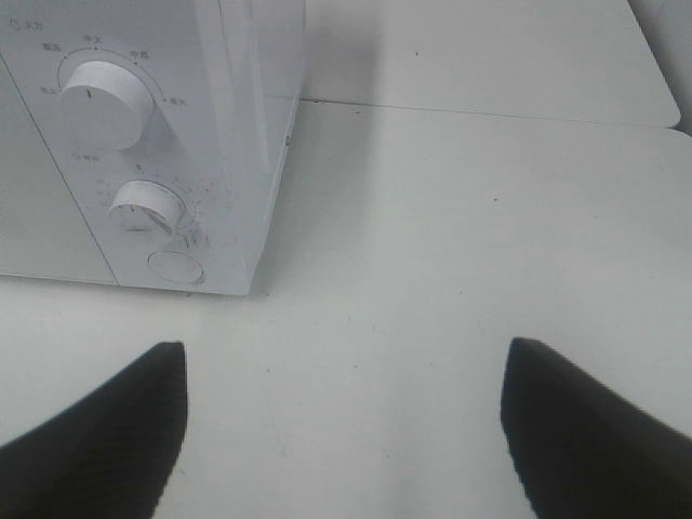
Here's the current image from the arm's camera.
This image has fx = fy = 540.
Prompt: what is distance of the surface at x=325, y=151 to the camera
Response: 506 mm.

Prompt: Looking from the camera, how much further away is the surface at x=507, y=50 than the surface at x=415, y=240?
Response: 181 mm.

Prompt: What distance is the surface at x=85, y=293 from the camera at?
Response: 399 mm.

Prompt: The surface at x=340, y=102 or the surface at x=680, y=203, farther from camera?
Response: The surface at x=340, y=102.

Prompt: How far is the surface at x=350, y=18 from me, looking through this camera?
Response: 654 mm.

